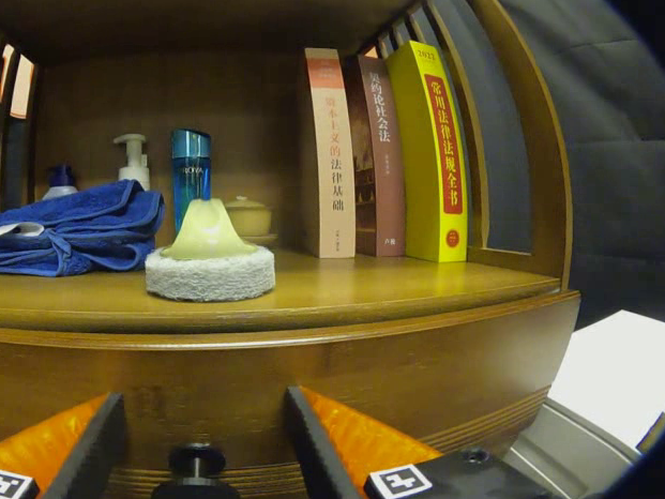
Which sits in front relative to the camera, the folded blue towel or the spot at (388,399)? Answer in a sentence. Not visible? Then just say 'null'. The spot at (388,399) is closer.
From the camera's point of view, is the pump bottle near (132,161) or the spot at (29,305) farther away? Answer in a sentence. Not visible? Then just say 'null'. The pump bottle near (132,161) is deeper.
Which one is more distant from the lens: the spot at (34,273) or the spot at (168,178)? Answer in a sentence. The spot at (168,178) is more distant.
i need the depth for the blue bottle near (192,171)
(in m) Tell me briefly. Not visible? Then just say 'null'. Roughly 0.422 metres.
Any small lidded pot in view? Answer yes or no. yes
